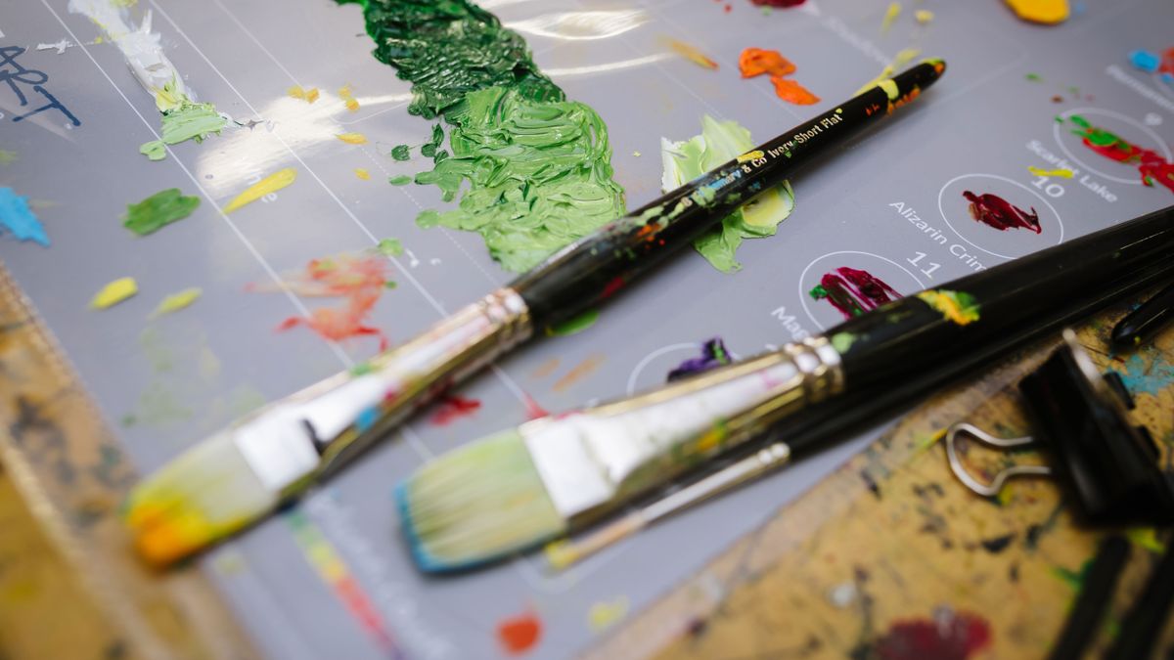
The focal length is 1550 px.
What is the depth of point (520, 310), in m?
0.282
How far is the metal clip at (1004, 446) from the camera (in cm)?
29.4
